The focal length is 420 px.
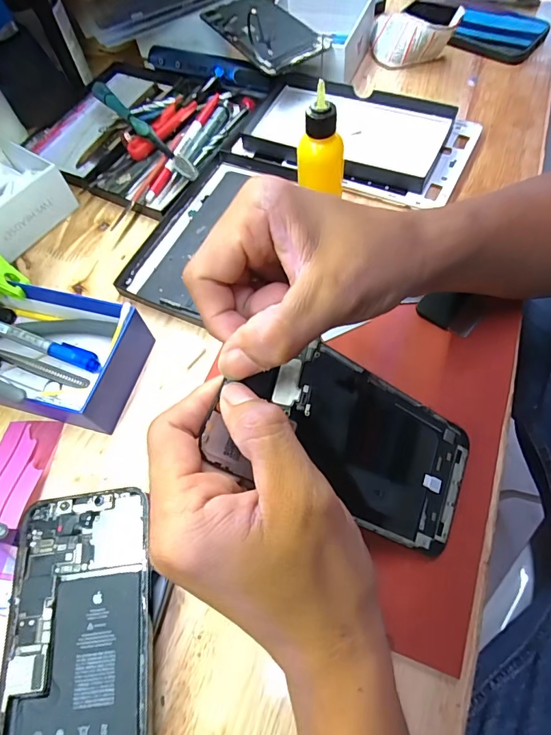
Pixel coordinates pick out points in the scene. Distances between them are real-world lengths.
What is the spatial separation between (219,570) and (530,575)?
0.510 m

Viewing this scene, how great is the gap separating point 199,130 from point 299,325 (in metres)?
0.336

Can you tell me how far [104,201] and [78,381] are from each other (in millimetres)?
190

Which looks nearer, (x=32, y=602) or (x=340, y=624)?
(x=340, y=624)

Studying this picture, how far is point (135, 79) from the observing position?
0.479m

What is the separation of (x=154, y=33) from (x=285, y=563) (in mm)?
529

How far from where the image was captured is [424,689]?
8.50 inches

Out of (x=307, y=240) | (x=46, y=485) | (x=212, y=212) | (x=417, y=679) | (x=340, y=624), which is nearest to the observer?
(x=340, y=624)

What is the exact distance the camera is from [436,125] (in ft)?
1.332

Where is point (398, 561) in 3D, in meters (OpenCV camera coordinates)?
(0.069, 0.110, 0.238)

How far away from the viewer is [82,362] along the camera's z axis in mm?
310

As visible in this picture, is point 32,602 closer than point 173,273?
Yes

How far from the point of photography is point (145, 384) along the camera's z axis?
0.311 meters

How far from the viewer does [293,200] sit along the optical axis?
0.582ft

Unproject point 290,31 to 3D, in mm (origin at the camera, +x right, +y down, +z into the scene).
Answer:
(14, -325, 414)

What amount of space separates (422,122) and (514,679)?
49.7 cm

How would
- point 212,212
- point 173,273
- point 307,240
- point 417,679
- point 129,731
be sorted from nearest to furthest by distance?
point 307,240
point 129,731
point 417,679
point 173,273
point 212,212

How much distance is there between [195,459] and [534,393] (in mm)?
458

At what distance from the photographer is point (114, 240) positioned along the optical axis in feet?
1.241

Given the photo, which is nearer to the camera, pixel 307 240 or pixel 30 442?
pixel 307 240

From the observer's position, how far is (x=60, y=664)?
0.213 m

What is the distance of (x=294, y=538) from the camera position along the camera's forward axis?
0.469 feet

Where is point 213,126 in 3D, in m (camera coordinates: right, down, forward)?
(-0.062, -0.238, 0.419)
